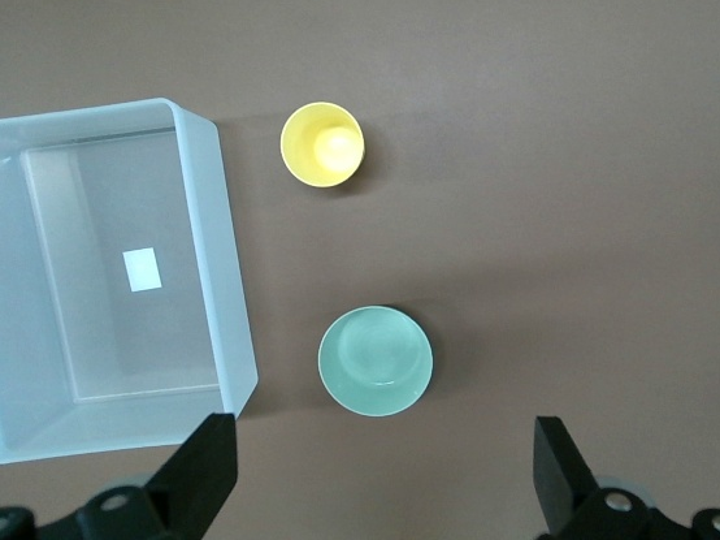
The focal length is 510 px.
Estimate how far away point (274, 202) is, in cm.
55.4
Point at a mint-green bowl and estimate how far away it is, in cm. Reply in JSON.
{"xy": [373, 354], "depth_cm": 57.6}
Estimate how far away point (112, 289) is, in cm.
57.3
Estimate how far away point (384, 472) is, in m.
0.602
